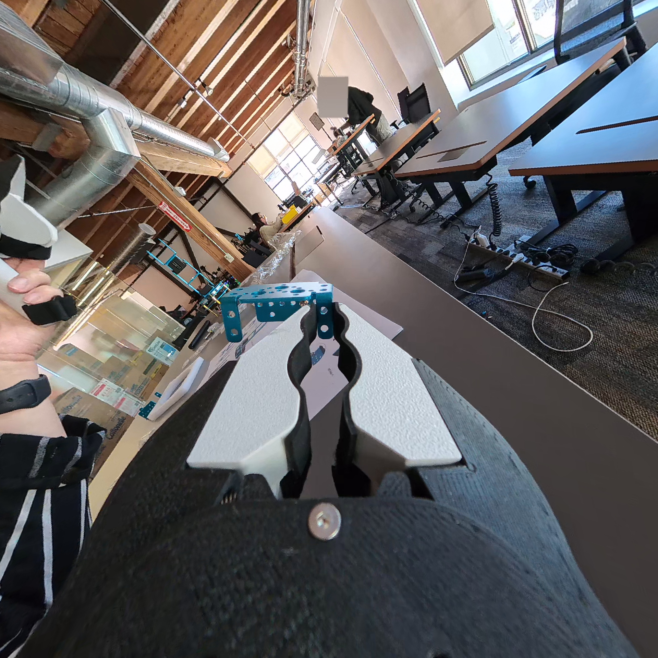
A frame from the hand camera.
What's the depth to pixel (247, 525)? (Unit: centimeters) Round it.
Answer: 5 cm.
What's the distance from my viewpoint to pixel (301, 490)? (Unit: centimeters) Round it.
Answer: Close to 18 cm.
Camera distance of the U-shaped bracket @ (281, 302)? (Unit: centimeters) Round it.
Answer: Depth: 15 cm.
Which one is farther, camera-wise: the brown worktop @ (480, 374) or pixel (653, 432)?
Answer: Looks like pixel (653, 432).
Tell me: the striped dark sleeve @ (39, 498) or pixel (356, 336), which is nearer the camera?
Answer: It looks like pixel (356, 336) is nearer.
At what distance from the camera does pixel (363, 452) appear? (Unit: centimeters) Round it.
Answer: Roughly 7 cm.
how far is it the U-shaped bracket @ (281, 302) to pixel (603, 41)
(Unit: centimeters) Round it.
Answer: I'd say 265 cm.
